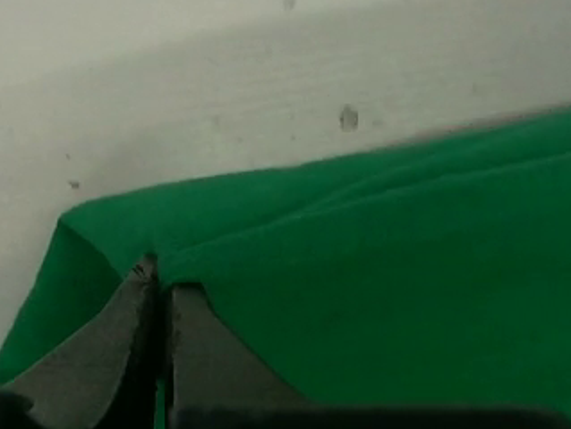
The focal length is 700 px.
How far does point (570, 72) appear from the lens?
266mm

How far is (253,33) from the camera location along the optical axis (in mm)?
240

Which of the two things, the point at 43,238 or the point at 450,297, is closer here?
the point at 43,238

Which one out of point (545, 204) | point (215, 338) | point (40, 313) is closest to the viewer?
point (215, 338)

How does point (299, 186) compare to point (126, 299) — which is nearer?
point (126, 299)

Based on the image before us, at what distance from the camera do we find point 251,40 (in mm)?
240

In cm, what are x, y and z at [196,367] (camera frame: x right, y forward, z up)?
(-1.2, 8.9, -2.0)

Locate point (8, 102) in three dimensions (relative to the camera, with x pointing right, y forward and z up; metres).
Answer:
(-0.093, 0.223, 0.037)

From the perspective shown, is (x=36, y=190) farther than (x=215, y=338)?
Yes

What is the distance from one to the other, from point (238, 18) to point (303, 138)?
0.155 feet

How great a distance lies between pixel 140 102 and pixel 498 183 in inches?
4.79

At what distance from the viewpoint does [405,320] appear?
0.248 m

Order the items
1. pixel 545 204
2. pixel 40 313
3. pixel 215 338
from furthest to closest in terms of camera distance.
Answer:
pixel 545 204 → pixel 40 313 → pixel 215 338

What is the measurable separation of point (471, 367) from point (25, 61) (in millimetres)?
188

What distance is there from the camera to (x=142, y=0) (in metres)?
0.232

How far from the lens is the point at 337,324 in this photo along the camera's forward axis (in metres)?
0.239

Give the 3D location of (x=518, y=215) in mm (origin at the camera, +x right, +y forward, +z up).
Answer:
(77, 246, 0)

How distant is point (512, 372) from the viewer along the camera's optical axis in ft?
0.854

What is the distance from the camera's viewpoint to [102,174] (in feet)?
0.758

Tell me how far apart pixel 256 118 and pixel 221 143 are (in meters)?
0.015

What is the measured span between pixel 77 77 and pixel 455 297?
15.0cm

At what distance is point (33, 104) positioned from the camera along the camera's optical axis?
225mm

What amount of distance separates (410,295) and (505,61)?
0.301 feet
